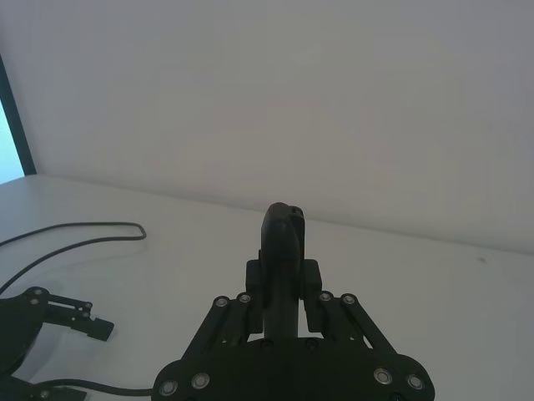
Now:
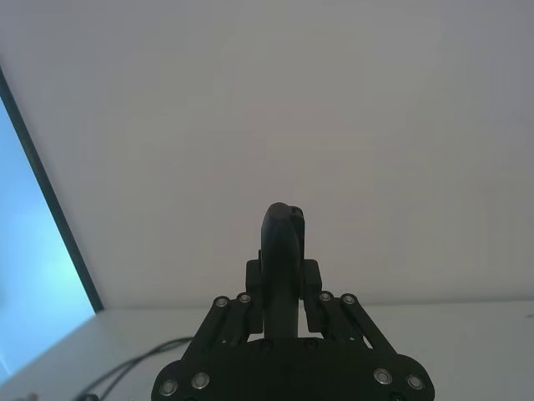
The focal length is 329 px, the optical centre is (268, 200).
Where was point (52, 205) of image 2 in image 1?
out of view
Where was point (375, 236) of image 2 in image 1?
[358, 154]
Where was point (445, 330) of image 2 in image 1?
[400, 256]
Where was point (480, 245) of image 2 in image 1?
[456, 186]
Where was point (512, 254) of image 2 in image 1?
[482, 201]
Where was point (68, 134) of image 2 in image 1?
out of view
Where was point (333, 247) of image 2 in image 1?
[310, 156]
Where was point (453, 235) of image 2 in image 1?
[435, 170]
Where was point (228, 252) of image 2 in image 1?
[194, 137]
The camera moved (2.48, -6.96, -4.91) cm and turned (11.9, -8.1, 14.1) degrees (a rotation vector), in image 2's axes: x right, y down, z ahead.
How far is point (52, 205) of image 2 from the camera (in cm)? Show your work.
Match in image 1: out of view, so can't triangulate
Estimated depth ≈ 81.8 cm
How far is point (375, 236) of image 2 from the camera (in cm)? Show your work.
Match in image 1: (358, 154)
Lens distortion: small
Without the rotation = (358, 154) rotated by (-11.9, 8.1, -14.1) degrees = (402, 194)
Parallax in y = 194 − 236 = -42 px
Pixels from centre = 194 − 200 = -6 px
Depth = (focal length × move down − pixels from centre × move ahead) ÷ parallax = (329 × (-6.96) − (-6) × (-4.91)) ÷ (-42) = (-2289.84 − 29.46) ÷ (-42) = -2319.3 ÷ (-42) = 55.2 cm
